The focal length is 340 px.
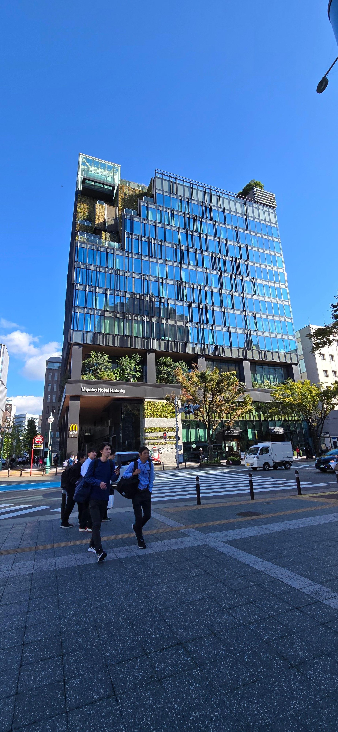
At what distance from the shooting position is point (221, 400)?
33188 mm

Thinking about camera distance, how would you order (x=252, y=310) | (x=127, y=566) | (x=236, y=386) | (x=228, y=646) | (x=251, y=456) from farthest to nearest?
(x=252, y=310)
(x=236, y=386)
(x=251, y=456)
(x=127, y=566)
(x=228, y=646)

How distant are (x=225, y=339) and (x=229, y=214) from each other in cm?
2123

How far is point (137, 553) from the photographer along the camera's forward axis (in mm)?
5855

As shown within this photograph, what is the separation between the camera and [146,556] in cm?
568

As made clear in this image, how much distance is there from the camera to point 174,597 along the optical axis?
13.6ft

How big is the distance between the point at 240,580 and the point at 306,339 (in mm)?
63739

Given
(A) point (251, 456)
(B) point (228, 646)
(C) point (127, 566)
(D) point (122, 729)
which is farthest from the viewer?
(A) point (251, 456)

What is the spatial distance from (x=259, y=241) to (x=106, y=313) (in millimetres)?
30016

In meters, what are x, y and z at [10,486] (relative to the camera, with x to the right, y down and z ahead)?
(-10.31, 7.84, 21.80)

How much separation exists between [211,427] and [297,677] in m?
33.8

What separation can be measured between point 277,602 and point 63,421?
5148 cm

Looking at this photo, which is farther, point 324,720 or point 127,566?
point 127,566

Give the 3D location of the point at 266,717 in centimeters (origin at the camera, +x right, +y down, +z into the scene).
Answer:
(66, 240, 229)

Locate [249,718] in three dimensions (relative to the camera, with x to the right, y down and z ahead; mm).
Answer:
(548, 2401, 2285)

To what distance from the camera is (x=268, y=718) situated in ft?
7.50

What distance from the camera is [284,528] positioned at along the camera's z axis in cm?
728

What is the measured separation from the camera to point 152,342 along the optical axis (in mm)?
41312

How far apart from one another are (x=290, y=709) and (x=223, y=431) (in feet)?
139

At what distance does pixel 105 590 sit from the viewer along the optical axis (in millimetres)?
4410

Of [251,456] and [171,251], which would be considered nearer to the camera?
[251,456]

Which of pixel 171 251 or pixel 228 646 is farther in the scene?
pixel 171 251

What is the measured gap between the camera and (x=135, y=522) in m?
6.11
